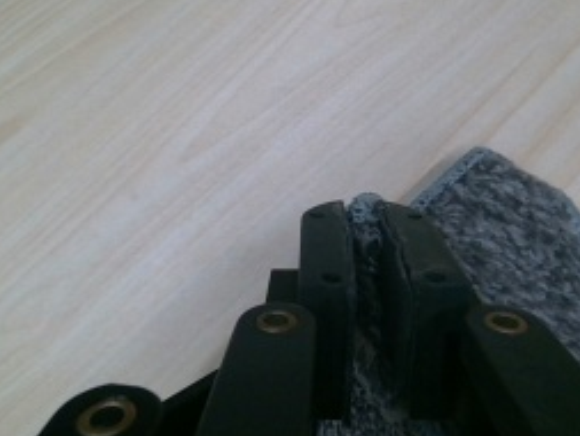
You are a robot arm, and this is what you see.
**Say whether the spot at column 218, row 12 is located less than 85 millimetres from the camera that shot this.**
No

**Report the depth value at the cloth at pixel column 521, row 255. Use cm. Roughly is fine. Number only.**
15

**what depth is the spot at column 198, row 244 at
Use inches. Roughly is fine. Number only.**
7

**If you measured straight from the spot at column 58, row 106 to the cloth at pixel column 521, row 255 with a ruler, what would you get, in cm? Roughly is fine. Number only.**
17

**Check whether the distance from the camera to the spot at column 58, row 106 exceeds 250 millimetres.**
No

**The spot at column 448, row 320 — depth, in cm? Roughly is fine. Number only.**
8

